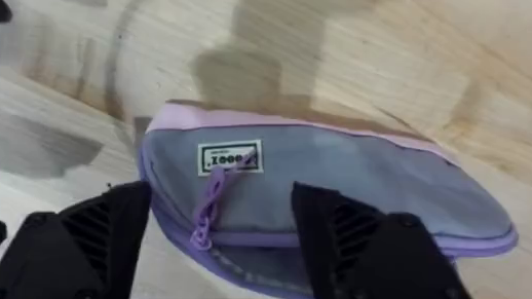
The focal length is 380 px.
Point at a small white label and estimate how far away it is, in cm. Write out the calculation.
Location: (225, 153)
Endpoints: (198, 159), (260, 156)
Apparent size = √((260 − 198)² + (159 − 156)²) = 62 px
Actual size ≈ 3.8 cm
Depth = focal length × actual size / apparent size = 380 × 3.8 / 62 = 23.3 cm
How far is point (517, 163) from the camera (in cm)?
27.3
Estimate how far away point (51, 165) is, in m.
0.294
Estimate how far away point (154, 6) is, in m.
0.248
